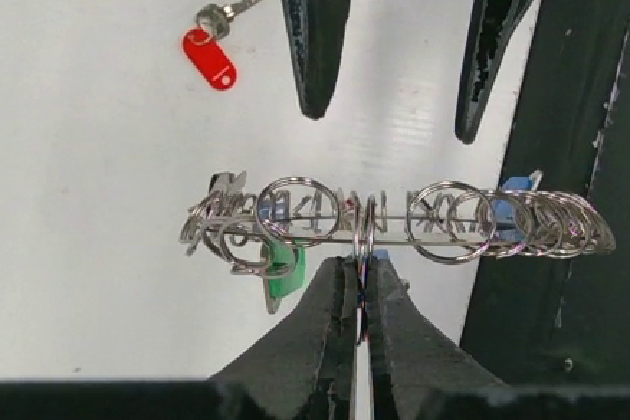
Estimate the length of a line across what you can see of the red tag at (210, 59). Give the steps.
Real size ≈ 4.9 cm
Endpoints: (188, 31), (231, 87)
Size in the image = sqrt((231 - 188)^2 + (87 - 31)^2) = 71 px
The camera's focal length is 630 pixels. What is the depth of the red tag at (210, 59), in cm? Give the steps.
Depth = focal length * real size / size in the image = 630 * 4.9 / 71 = 43.5 cm
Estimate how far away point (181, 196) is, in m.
0.454
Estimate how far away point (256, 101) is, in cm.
44.6
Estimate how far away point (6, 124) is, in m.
0.460
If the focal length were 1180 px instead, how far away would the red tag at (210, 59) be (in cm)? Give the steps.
Depth = focal length * real size / size in the image = 1180 * 4.9 / 71 = 81.4 cm
